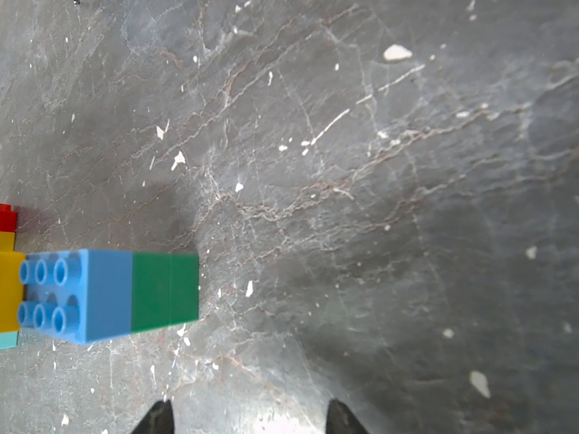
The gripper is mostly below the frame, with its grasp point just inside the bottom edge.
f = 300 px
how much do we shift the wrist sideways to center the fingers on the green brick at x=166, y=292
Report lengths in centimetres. left 4.1
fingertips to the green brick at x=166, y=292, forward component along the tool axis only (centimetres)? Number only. 5.1
